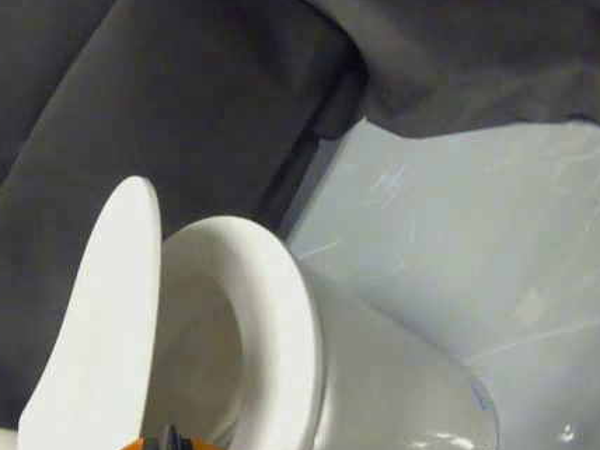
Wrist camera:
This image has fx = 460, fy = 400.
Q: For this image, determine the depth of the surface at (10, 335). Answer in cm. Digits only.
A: 68.7
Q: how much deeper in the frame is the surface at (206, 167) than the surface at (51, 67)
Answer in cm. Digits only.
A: 17.8
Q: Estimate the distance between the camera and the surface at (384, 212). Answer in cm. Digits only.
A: 81.4
